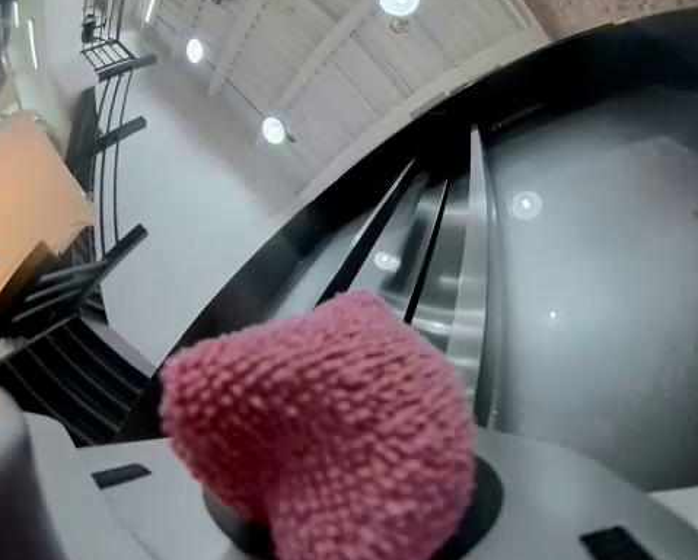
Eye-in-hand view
Along the viewing direction, how far away is point x=248, y=317?
[A] 167.4 centimetres [B] 37.7 centimetres [C] 101.9 centimetres [D] 62.0 centimetres
Answer:
C
Distance of point x=541, y=360 from the lens?
[A] 8.2 centimetres [B] 4.4 centimetres [C] 29.4 centimetres [D] 15.6 centimetres
Answer:
D
How far from the camera would you say point x=235, y=137 is?
[A] 227.3 centimetres [B] 873.0 centimetres [C] 445.4 centimetres [D] 116.0 centimetres
Answer:
C
What is the depth value of point x=475, y=181?
[A] 45.1 centimetres [B] 111.0 centimetres [C] 70.7 centimetres [D] 28.7 centimetres
Answer:
D
Next: point x=169, y=325 or point x=286, y=115, which is closer to the camera?
[A] point x=169, y=325 [B] point x=286, y=115
Answer:
A
What's the depth to point x=344, y=236?
[A] 152.8 centimetres [B] 100.8 centimetres
Answer:
B
